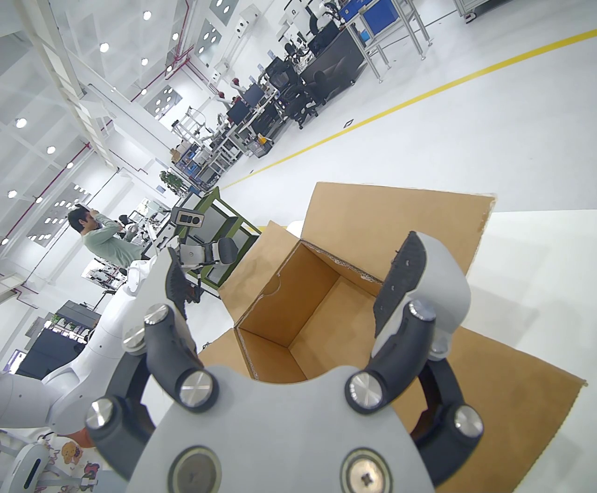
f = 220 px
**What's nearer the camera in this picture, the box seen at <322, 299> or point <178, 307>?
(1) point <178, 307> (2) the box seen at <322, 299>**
1

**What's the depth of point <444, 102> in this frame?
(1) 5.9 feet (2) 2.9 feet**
1

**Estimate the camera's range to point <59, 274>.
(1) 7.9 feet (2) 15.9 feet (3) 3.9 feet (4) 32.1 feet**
2

